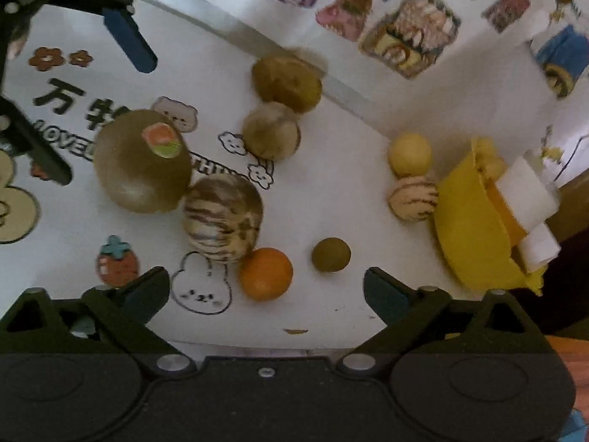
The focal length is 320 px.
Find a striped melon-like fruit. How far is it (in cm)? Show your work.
Location: (224, 205)
Endpoints: (221, 262), (224, 174)
Span in the image = √((224 − 221)² + (262 − 174)²) = 88 px
Real span ≈ 5.1 cm
Distance from the camera = focal length × real span ÷ span in the image = 320 × 5.1 ÷ 88 = 18.5 cm
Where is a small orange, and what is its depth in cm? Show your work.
Location: (266, 272)
Endpoints: (238, 274), (292, 274)
Span in the image = 292 − 238 = 54 px
Real span ≈ 3.4 cm
Distance from the camera = focal length × real span ÷ span in the image = 320 × 3.4 ÷ 54 = 20.1 cm
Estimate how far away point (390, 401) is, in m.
0.042
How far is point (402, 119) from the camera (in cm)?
37.0
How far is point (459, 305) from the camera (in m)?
0.076
